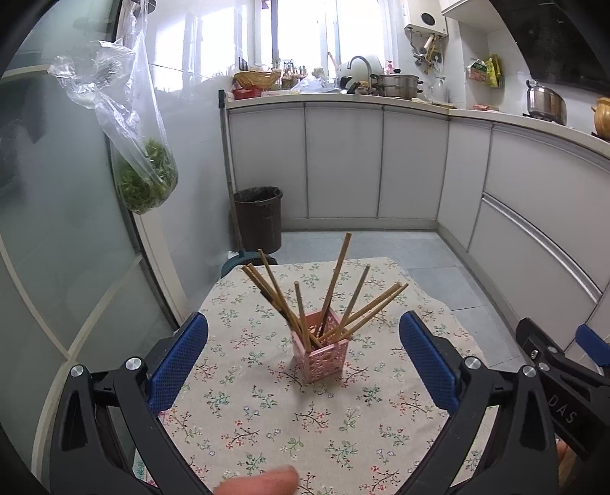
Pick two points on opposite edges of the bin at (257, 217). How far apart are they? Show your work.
True size ≈ 21.5 cm
Edge pixels: (237, 220), (281, 220)
Size in pixels = 281 − 237 = 44 px
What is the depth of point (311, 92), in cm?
100.6
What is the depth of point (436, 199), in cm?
124.2
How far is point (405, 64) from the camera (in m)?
1.226
